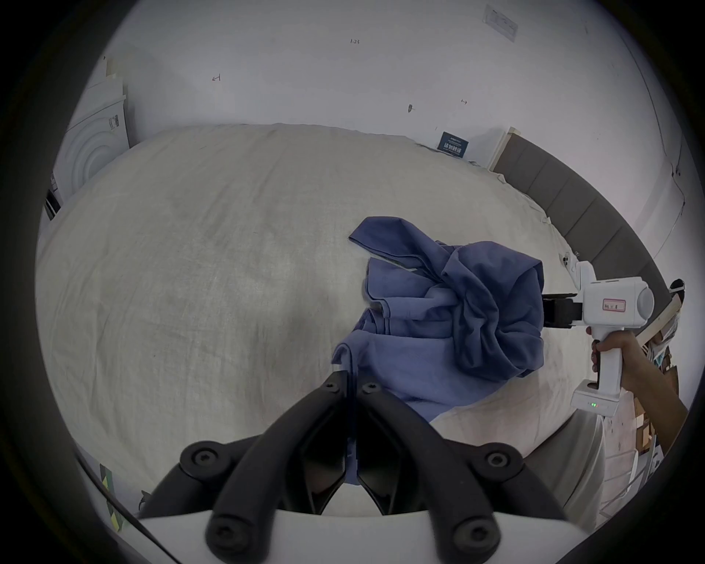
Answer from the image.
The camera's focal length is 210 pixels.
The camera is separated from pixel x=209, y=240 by 23.5 centimeters.
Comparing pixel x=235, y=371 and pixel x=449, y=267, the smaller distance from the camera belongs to pixel x=235, y=371.
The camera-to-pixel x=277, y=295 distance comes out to 21.4 centimeters.
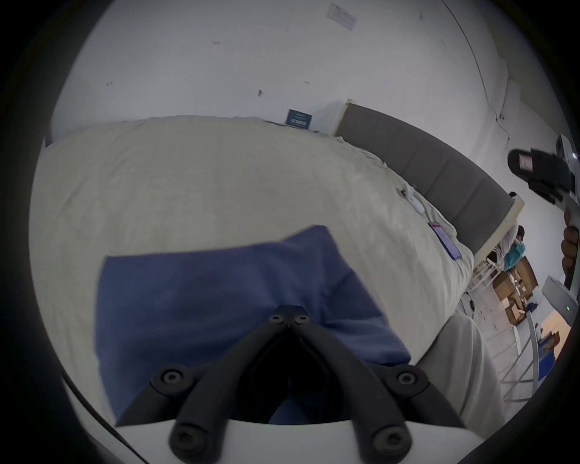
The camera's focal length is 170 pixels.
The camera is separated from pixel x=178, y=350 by 9.2 centimeters.
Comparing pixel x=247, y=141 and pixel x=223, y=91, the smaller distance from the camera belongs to pixel x=247, y=141.
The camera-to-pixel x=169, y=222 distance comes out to 17.9 centimeters.
